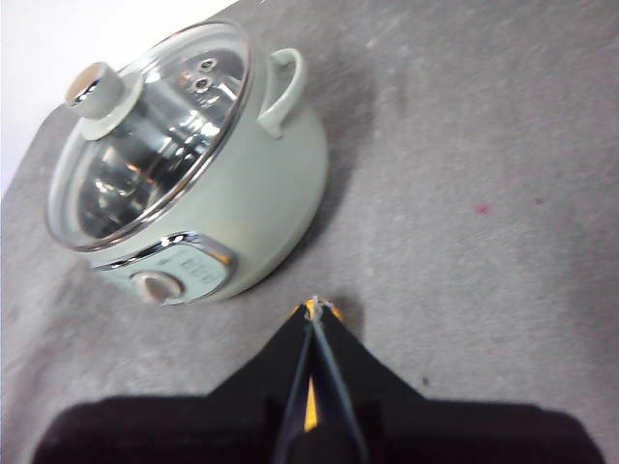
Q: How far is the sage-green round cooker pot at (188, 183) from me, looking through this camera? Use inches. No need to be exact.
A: 12 in, roughly.
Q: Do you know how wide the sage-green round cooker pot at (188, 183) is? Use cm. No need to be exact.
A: Approximately 25 cm.
